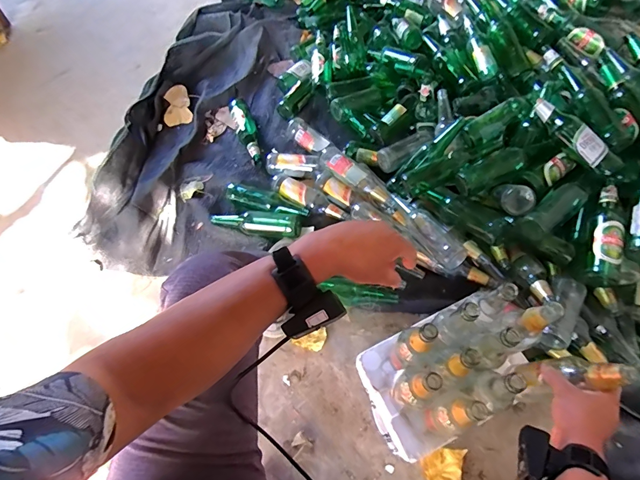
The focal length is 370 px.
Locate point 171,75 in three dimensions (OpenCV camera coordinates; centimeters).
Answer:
(-57.3, -63.7, 147.2)

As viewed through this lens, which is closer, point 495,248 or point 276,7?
point 495,248

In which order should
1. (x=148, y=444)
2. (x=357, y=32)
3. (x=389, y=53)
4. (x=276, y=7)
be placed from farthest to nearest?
(x=276, y=7) > (x=357, y=32) > (x=389, y=53) > (x=148, y=444)

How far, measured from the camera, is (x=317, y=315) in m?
0.41

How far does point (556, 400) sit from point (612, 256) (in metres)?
0.45

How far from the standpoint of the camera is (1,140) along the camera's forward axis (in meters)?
1.47

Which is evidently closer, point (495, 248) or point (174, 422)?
point (174, 422)

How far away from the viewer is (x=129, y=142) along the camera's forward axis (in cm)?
124.9

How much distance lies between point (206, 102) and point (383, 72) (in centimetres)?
67.0

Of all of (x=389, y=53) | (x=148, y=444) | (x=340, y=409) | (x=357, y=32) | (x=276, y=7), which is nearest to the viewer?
(x=148, y=444)

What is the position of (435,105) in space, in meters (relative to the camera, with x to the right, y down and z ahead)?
(0.351, -0.402, 1.103)

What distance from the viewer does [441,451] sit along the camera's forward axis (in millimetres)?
820

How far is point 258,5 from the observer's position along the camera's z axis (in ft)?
5.77

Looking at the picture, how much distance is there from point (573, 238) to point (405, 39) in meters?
0.86

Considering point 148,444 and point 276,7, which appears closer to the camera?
point 148,444

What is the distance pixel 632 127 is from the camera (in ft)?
2.81

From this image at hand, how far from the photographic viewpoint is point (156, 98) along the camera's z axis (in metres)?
1.41

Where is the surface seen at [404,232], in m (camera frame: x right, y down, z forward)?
(0.240, -0.021, 1.025)

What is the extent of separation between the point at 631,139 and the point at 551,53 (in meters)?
0.35

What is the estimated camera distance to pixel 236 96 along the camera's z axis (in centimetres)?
146.9

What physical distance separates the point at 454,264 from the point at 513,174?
0.933ft

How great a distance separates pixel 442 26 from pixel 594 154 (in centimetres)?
72.7

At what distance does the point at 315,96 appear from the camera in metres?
1.40
